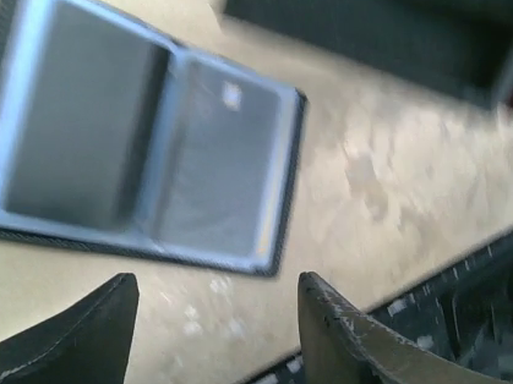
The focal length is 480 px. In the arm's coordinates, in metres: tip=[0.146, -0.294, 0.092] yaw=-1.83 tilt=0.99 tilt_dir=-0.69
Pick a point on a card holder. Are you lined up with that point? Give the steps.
Card holder: at (127, 131)
Where the gripper would land, going straight down: (131, 263)
Offset right in the picture ≈ -0.006 m
Offset up in the picture ≈ 0.056 m
Picture right, in the arm's axes = (cos(yaw), sin(yaw)) = (cos(-1.83), sin(-1.83)) = (-0.256, -0.967)
Picture up, in the arm's axes = (-sin(yaw), cos(yaw)) = (0.967, -0.256)
Move = offset right · picture right + offset up · picture up = -0.006 · (-0.256, -0.967) + 0.056 · (0.967, -0.256) = (0.056, -0.009) m
Target = tip + move = (0.146, -0.294) + (0.056, -0.009) = (0.202, -0.303) m
Length of the move = √(0.056² + (-0.009)²) = 0.057 m
Lined up (within 0.02 m)? 0.057 ≥ 0.02, so no
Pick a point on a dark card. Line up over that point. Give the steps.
Dark card: at (78, 108)
Where the gripper would land, going straight down: (131, 263)
Offset right in the picture ≈ -0.026 m
Offset up in the picture ≈ 0.064 m
Picture right, in the arm's axes = (cos(yaw), sin(yaw)) = (cos(-1.83), sin(-1.83)) = (-0.256, -0.967)
Picture up, in the arm's axes = (-sin(yaw), cos(yaw)) = (0.967, -0.256)
Move = offset right · picture right + offset up · picture up = -0.026 · (-0.256, -0.967) + 0.064 · (0.967, -0.256) = (0.069, 0.009) m
Target = tip + move = (0.146, -0.294) + (0.069, 0.009) = (0.215, -0.285) m
Length of the move = √(0.069² + 0.009²) = 0.070 m
Already lined up (within 0.02 m)? 0.070 ≥ 0.02, so no
